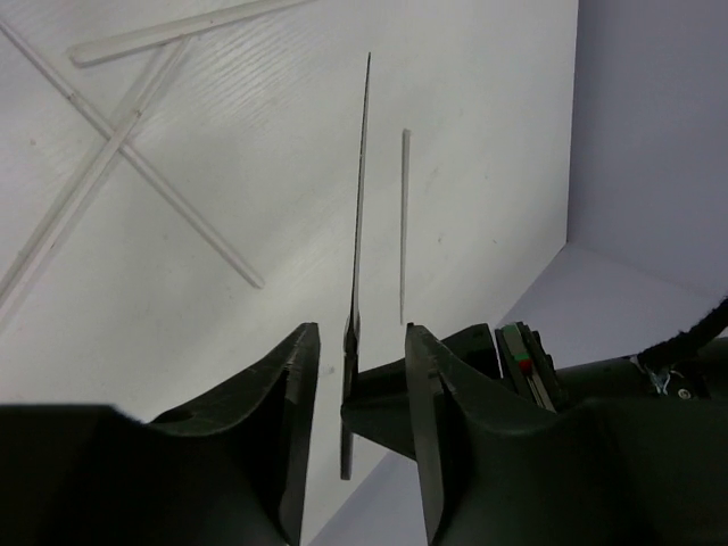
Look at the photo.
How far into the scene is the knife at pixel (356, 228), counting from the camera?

39.9 centimeters

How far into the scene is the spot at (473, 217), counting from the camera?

54.5 centimeters

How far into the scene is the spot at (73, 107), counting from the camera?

22.3 centimeters

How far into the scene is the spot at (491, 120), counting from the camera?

48.5 centimeters

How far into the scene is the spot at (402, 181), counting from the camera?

42.4 centimeters

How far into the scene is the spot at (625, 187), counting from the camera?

68.0 centimeters

